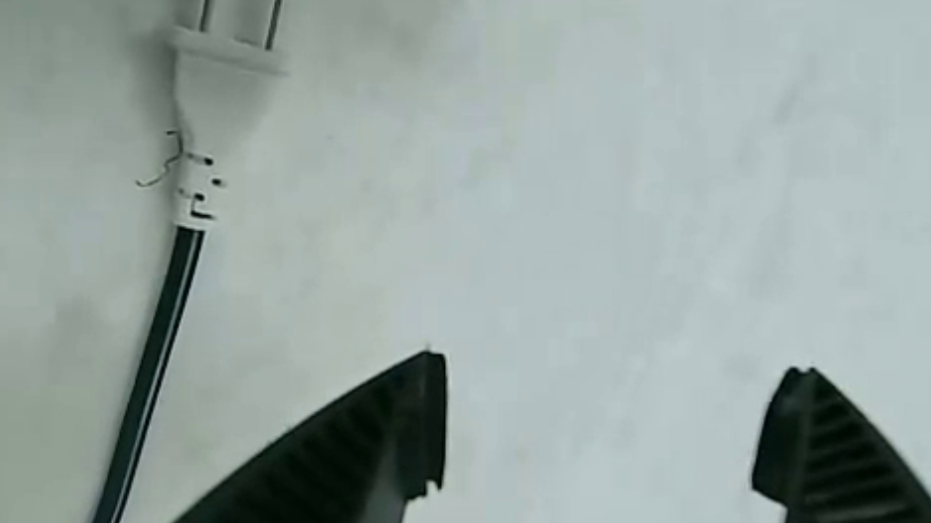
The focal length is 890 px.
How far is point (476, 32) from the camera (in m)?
0.195
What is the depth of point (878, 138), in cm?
22.1
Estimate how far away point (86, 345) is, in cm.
18.6
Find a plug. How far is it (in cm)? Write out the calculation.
Location: (227, 74)
Edges: (176, 90), (270, 92)
Size in pixels = √((270 - 176)² + (92 - 90)²) = 94 px
Real size ≈ 1.8 cm
Depth = focal length · real size / size in pixels = 890 · 1.8 / 94 = 17.0 cm
